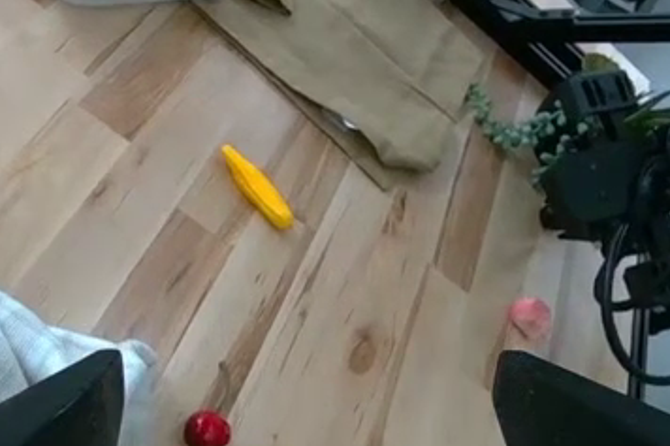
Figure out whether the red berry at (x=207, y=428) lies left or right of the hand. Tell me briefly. To center on the red berry at (x=207, y=428), the arm must translate left.
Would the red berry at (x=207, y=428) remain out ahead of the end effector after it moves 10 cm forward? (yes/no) Yes
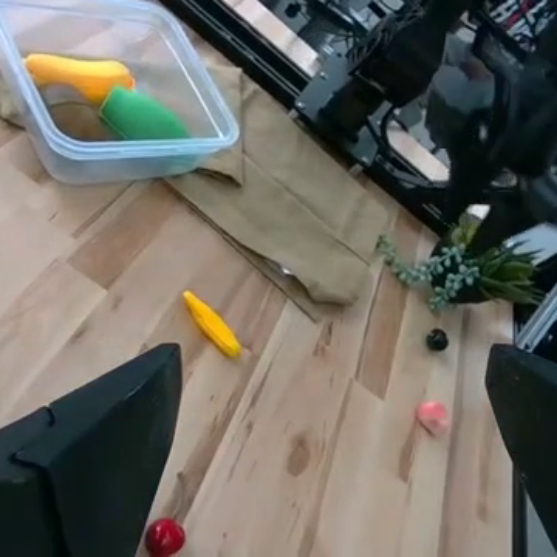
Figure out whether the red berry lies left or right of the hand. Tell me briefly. To center on the red berry, the arm must translate left.
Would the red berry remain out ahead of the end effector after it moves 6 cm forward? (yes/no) Yes
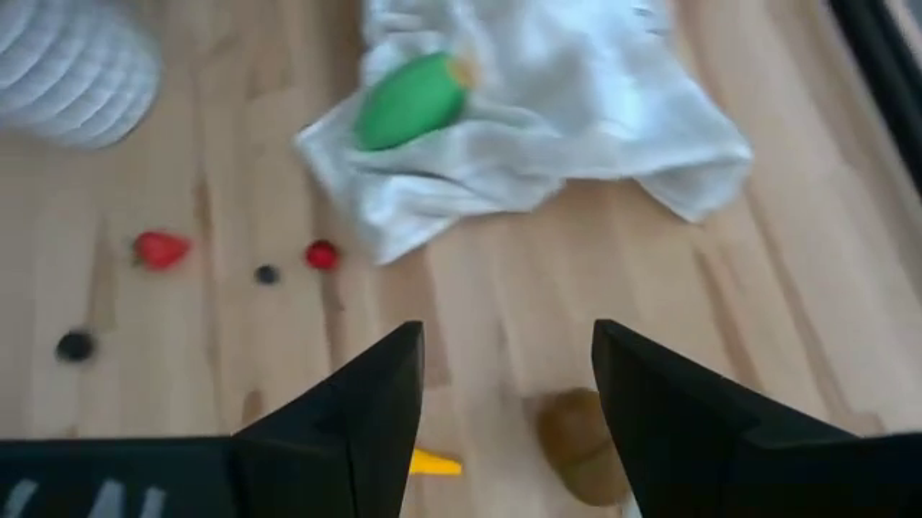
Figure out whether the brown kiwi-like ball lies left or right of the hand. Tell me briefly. To center on the brown kiwi-like ball, the arm must translate right.
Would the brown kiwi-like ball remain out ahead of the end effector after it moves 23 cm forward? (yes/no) No
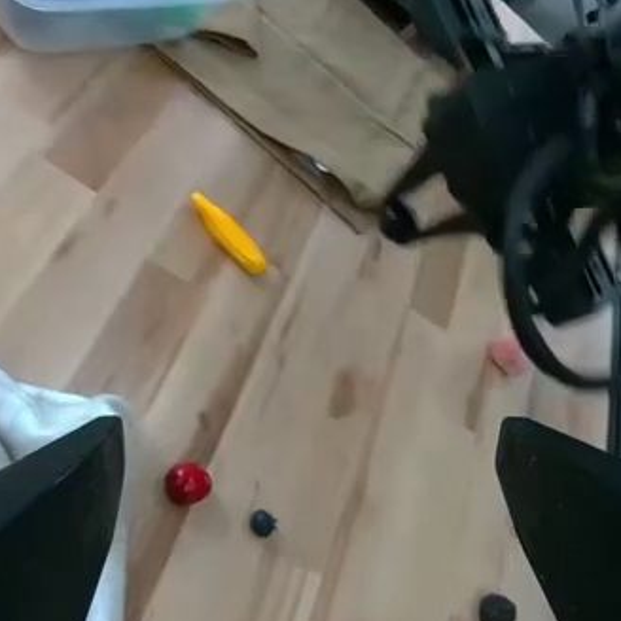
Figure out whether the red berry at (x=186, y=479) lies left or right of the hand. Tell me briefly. To center on the red berry at (x=186, y=479), the arm must translate left.
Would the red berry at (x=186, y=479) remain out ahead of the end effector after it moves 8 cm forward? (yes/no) Yes
